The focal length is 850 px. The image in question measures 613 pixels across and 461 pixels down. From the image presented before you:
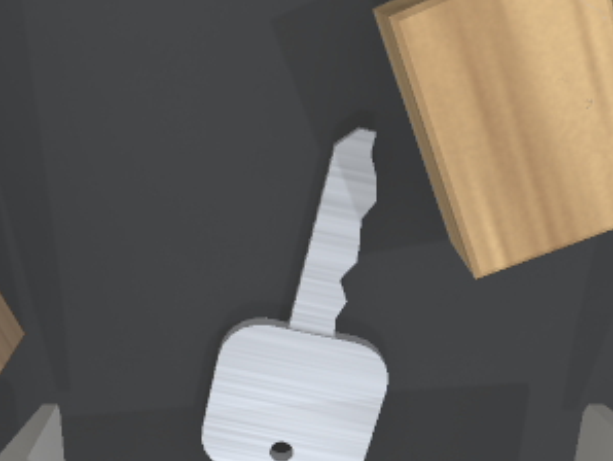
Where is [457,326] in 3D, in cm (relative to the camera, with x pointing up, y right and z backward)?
(-1.5, 2.4, -13.8)

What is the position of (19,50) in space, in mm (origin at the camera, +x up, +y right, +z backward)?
(26, -41, -122)

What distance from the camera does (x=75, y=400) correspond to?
138mm

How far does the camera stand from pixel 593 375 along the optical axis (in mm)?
141

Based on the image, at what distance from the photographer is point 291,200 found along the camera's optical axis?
0.427 feet

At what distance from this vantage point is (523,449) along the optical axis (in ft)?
0.475

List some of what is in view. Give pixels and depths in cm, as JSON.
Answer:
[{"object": "block", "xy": [521, 99], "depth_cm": 10.9}, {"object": "key", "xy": [305, 355], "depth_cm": 13.5}]

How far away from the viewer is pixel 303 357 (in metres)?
0.135

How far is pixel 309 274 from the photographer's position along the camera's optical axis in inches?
5.17

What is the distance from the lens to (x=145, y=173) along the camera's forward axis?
0.128 metres

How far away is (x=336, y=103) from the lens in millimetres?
126
